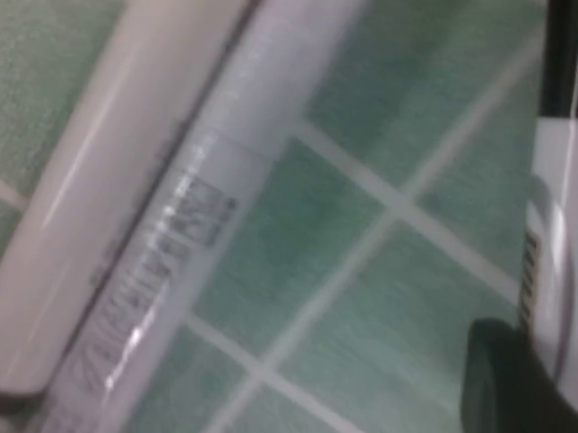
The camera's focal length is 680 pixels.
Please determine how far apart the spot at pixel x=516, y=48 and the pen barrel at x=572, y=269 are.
Looks like 5.3 centimetres.
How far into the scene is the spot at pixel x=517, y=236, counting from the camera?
That's 14.0 centimetres.
